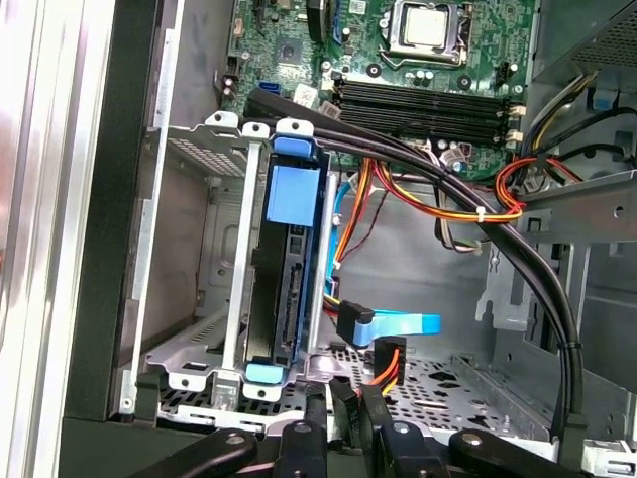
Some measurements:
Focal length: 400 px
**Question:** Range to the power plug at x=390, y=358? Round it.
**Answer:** 0.19 metres

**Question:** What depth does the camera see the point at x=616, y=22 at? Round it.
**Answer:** 0.25 metres

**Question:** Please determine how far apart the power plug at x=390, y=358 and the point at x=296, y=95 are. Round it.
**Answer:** 0.17 metres

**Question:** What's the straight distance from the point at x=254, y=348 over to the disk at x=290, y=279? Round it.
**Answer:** 0.04 metres

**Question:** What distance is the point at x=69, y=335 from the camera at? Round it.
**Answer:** 0.34 metres

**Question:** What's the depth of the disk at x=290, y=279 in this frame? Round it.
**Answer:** 0.19 metres

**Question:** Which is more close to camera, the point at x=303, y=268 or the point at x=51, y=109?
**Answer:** the point at x=303, y=268

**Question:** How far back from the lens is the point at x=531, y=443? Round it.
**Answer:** 0.17 metres

